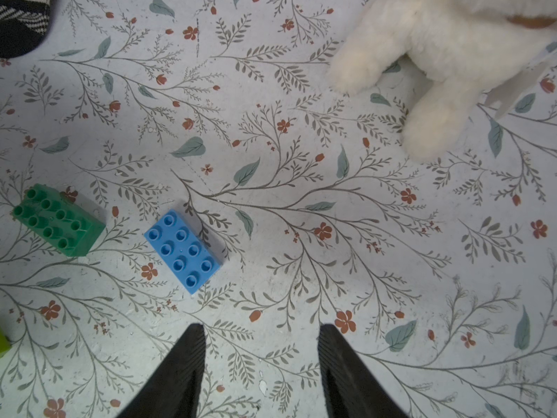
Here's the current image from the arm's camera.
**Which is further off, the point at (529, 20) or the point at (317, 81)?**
the point at (317, 81)

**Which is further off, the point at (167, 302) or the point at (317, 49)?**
the point at (317, 49)

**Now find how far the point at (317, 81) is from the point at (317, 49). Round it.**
4 centimetres

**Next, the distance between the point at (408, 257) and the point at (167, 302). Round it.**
23 centimetres

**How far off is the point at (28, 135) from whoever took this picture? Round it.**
22 centimetres

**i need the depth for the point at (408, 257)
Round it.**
23 centimetres

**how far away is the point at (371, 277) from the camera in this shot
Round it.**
23 centimetres

